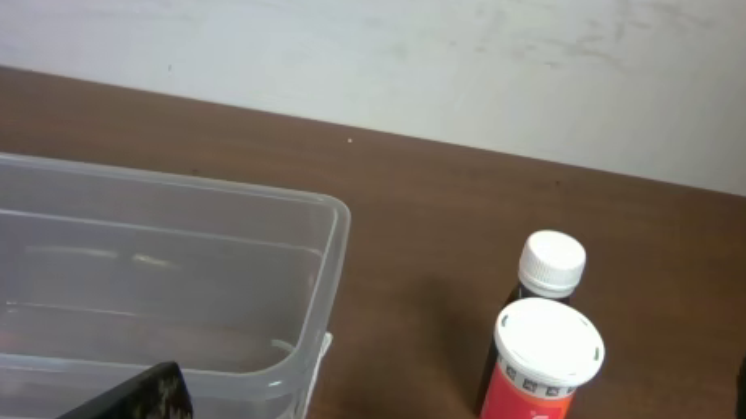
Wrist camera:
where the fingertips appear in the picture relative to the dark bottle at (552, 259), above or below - Below.
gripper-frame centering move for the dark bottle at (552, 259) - Right by 5.1 cm and down by 5.6 cm.
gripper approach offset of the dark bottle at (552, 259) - 13.9 cm.
